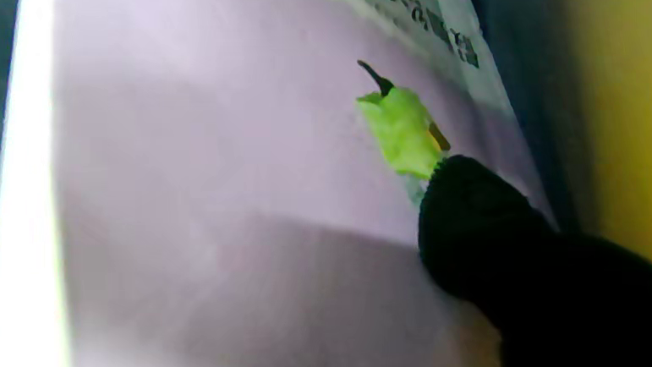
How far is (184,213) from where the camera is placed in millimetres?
67

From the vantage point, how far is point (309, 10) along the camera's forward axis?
10.6cm

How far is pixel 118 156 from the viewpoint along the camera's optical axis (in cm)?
6.4

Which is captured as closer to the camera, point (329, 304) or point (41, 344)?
point (41, 344)

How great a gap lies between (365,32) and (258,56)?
1.57 inches

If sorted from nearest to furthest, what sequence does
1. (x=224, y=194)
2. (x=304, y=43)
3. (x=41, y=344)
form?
(x=41, y=344) < (x=224, y=194) < (x=304, y=43)

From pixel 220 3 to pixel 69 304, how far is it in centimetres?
5.8

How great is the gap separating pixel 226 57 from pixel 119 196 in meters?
0.03

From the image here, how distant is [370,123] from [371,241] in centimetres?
2.9

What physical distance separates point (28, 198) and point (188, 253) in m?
0.02

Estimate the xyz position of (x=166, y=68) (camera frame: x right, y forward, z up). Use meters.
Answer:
(-0.023, 0.074, 0.017)

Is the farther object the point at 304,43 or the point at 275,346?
the point at 304,43

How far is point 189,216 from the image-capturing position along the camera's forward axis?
67 millimetres

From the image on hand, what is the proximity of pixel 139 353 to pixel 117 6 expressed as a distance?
0.160ft

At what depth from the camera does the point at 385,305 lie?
3.37 inches

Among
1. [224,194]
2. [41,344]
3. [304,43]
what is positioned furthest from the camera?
[304,43]

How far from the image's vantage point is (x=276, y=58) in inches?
3.65

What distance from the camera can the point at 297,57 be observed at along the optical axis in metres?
0.10

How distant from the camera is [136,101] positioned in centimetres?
6.9

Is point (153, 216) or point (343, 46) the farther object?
point (343, 46)

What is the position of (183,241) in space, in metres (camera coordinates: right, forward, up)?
(-0.019, 0.065, -0.008)

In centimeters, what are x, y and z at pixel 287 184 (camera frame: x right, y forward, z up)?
(-0.6, 8.2, 0.0)

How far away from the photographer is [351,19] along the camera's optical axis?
0.12 m
